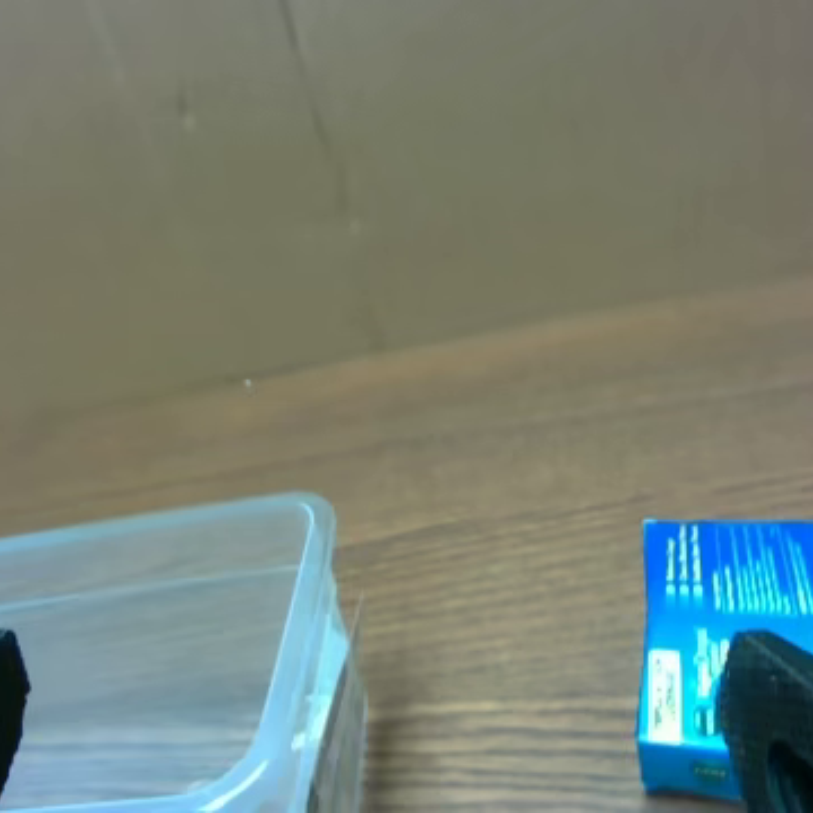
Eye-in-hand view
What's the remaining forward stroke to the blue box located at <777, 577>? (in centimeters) 15.3 centimeters in the pointing direction.
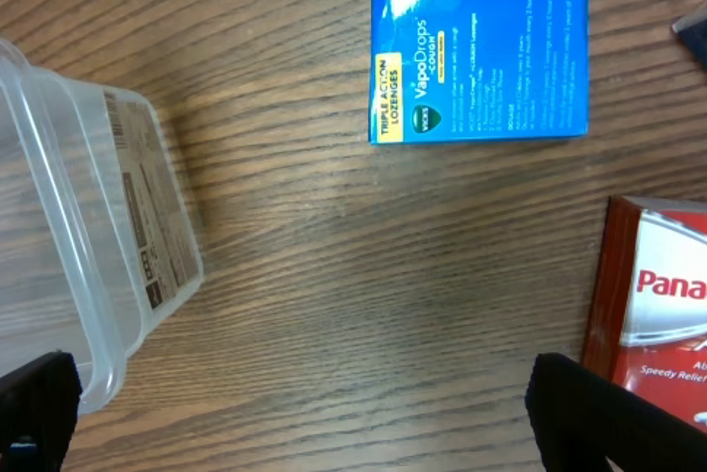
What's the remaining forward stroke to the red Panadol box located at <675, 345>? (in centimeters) 6.8 centimeters in the pointing direction.
